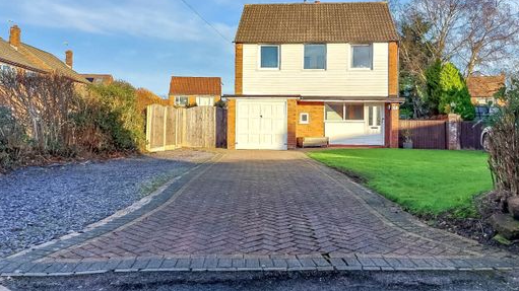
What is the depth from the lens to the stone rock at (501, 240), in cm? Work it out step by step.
Edges: (493, 236), (511, 245)
True size parallel to the image plane ≈ 21.4 cm
Size in the image = √((511 − 493)² + (245 − 236)²) = 20 px
Focal length ≈ 420 px
Distance = focal length × true size ÷ size in the image = 420 × 21.4 ÷ 20 = 449.4 cm
